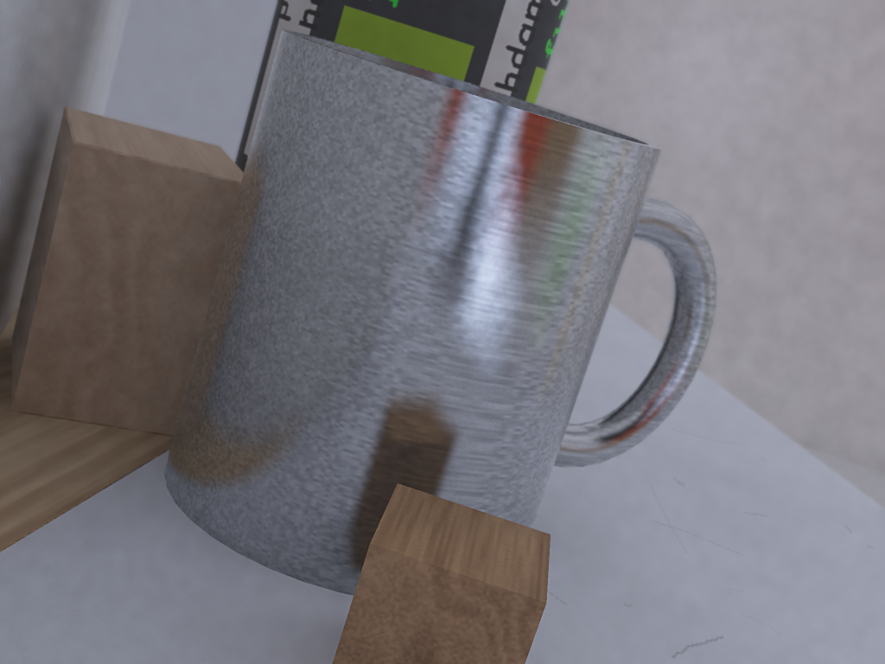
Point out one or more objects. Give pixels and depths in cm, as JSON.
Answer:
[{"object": "mug", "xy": [416, 309], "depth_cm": 20.4}]

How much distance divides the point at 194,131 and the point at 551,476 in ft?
1.698

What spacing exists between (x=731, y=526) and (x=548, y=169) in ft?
0.518

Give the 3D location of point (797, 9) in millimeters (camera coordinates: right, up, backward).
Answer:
(910, 826, -3028)

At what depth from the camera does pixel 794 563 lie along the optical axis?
309mm

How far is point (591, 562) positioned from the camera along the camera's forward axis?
10.53 inches

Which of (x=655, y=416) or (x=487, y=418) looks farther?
(x=655, y=416)

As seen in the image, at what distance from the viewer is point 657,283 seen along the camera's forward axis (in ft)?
10.537

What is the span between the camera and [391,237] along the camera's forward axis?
202mm

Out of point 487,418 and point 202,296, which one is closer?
point 487,418

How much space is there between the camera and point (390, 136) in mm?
199

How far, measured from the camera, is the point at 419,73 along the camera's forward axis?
0.266m

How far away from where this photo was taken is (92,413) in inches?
10.03

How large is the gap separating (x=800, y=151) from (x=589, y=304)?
3.048m

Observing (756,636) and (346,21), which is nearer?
(756,636)

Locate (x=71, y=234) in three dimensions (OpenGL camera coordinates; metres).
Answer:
(-0.076, 0.020, -0.241)

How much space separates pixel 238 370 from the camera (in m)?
0.218
